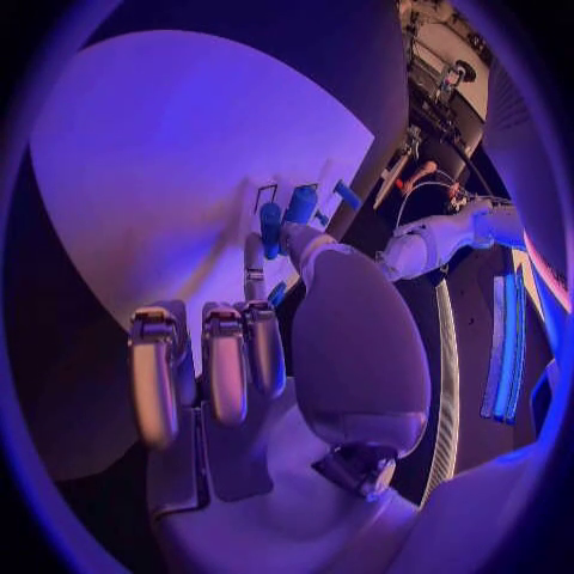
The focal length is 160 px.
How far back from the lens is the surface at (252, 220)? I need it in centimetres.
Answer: It's about 12.3 centimetres away.
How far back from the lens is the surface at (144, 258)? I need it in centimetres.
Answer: Approximately 7.5 centimetres.
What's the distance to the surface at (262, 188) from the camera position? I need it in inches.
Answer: Estimated at 4.1 inches.
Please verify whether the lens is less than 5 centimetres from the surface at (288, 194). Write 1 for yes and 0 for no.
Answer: 0
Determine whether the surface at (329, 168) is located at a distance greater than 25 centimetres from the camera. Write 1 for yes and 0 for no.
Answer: 0
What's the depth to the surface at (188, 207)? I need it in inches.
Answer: The camera is 3.2 inches from the surface at (188, 207).
